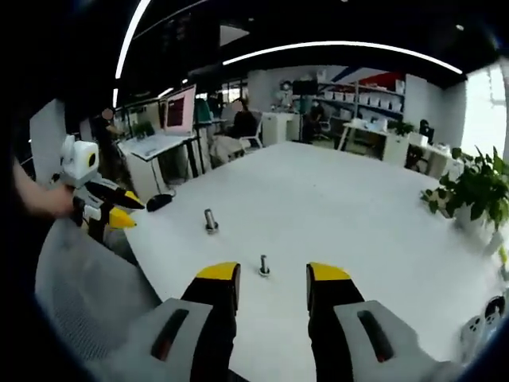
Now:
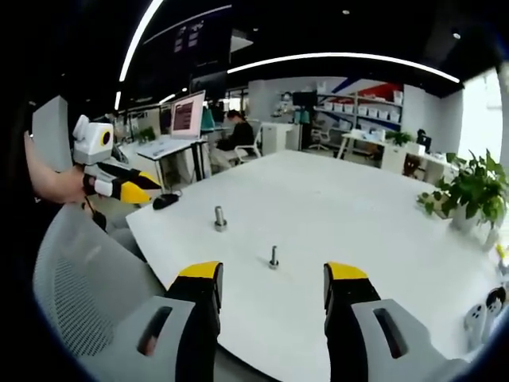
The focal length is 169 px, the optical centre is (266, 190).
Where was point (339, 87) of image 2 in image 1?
[339, 75]
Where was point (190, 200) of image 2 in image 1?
[183, 201]
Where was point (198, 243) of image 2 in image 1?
[189, 248]
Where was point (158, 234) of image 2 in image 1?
[152, 238]
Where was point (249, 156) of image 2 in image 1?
[252, 147]
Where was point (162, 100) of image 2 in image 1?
[161, 94]
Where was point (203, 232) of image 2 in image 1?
[195, 236]
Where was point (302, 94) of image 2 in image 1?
[302, 83]
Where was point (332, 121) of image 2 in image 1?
[333, 110]
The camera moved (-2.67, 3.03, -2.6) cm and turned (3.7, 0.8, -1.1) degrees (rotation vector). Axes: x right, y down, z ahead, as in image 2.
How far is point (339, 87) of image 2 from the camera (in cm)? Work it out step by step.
Same point in image 1: (339, 75)
Lens distortion: too large to triangulate
Depth by eye ≈ 431.1 cm
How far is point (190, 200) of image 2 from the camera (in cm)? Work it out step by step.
Same point in image 1: (183, 201)
Lens distortion: too large to triangulate
Depth by eye ≈ 56.9 cm
